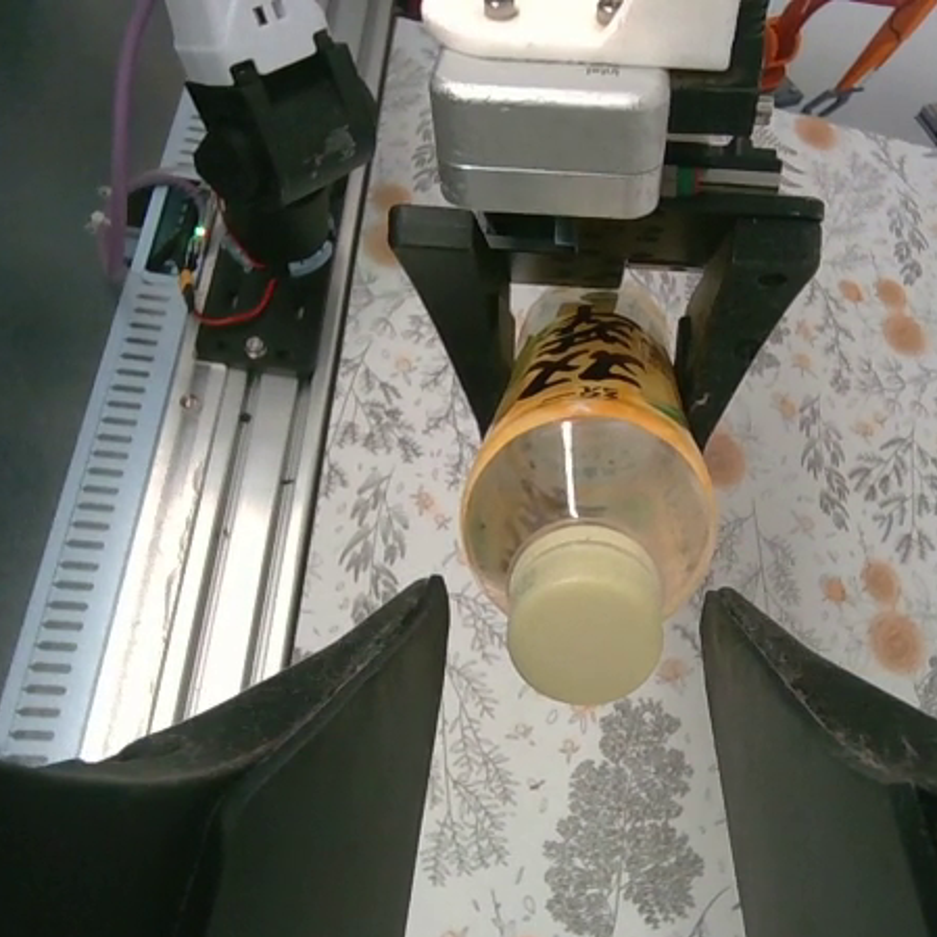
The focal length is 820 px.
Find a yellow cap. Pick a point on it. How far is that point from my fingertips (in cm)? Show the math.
Where the fingertips would meet: at (572, 603), depth ≈ 14.9 cm
Yellow cap: at (585, 585), depth ≈ 14.8 cm
Ahead = object depth − fingertip depth = 14.8 − 14.9 = -0.1 cm
Right of the fingertips ≈ 0.2 cm
Down from the fingertips ≈ -0.3 cm
Straight-line distance = √(ahead² + right² + down²) = √((-0.1)² + 0.2² + (-0.3)²) = 0.4 cm
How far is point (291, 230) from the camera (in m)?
0.494
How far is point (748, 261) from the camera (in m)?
0.199
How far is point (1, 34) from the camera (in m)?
0.557
